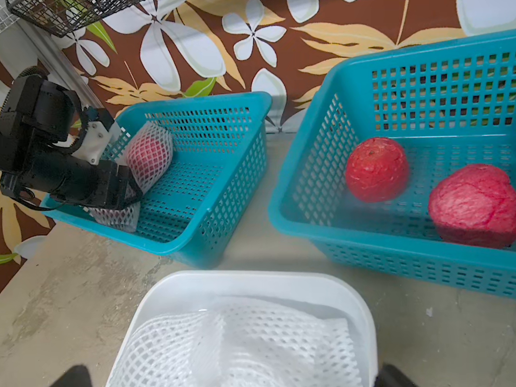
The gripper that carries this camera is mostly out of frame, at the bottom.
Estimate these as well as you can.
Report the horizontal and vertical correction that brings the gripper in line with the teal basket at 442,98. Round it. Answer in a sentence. To center the teal basket at 442,98 on the tool axis, the gripper moves 25 centimeters to the right and 2 centimeters up.
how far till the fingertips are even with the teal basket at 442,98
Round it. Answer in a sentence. Moving straight along its axis, the tool tip reaches the level of the teal basket at 442,98 after 33 centimeters.
